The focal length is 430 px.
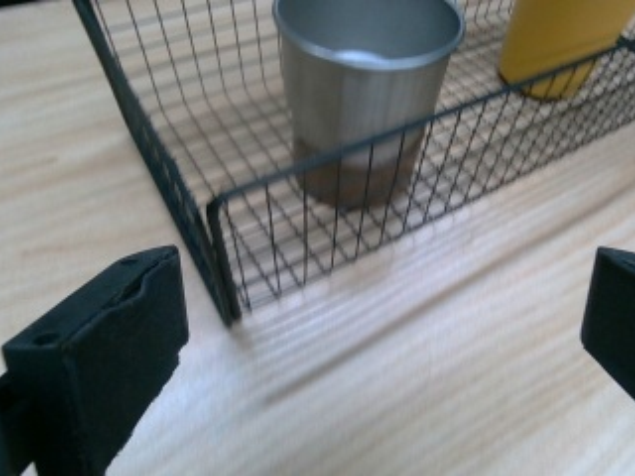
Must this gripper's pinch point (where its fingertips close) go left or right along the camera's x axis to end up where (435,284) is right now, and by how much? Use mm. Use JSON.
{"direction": "right", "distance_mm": 40}

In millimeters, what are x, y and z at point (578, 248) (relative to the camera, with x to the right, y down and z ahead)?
(133, 6, 212)

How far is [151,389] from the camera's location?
0.08 m

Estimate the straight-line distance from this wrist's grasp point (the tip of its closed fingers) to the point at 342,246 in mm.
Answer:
97

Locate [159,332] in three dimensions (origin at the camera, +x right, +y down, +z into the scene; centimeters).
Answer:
(-2.9, 1.8, 8.2)

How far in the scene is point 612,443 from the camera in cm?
16.0

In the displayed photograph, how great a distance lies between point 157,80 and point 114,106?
0.03 m

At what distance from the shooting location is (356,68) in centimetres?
15.3

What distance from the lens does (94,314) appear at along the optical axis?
0.214 feet

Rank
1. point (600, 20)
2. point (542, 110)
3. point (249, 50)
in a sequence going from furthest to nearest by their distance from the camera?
point (249, 50) → point (542, 110) → point (600, 20)

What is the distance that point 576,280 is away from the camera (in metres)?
0.20

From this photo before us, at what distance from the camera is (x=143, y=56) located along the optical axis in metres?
0.30

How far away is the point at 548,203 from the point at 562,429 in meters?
0.12

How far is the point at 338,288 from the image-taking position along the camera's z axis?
0.20m

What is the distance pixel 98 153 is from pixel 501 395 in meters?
0.23

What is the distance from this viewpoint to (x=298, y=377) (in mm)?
173

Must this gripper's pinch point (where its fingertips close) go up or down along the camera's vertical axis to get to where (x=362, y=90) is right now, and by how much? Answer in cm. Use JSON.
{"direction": "up", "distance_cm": 6.3}

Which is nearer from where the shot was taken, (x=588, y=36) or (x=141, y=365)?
(x=141, y=365)

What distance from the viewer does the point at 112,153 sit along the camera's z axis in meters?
0.24

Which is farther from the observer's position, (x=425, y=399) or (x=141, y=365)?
(x=425, y=399)

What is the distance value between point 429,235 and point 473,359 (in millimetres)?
65

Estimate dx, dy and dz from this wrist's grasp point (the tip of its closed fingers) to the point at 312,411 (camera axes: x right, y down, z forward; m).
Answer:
(-0.017, 0.059, 0.053)

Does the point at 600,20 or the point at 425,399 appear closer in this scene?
the point at 425,399

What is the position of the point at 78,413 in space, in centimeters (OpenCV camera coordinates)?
(-3.3, 2.4, 6.1)

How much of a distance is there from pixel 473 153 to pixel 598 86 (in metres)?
0.13

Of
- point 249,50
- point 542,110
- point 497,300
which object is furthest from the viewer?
point 249,50

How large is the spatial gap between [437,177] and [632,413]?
13.2cm
